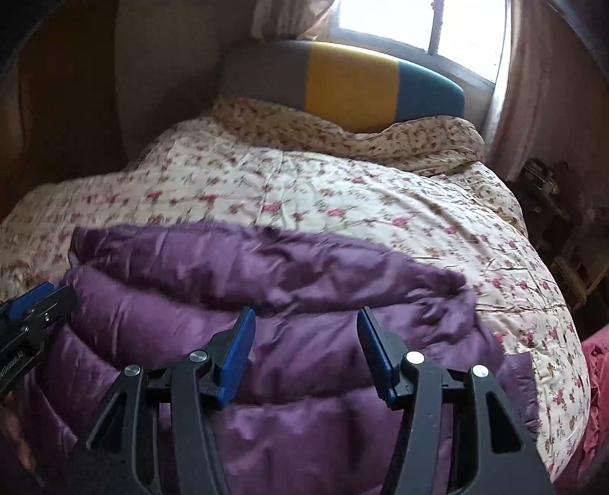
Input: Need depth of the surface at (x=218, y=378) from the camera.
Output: 65 millimetres
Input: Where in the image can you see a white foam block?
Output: no white foam block in view
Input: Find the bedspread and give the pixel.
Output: (x=380, y=198)
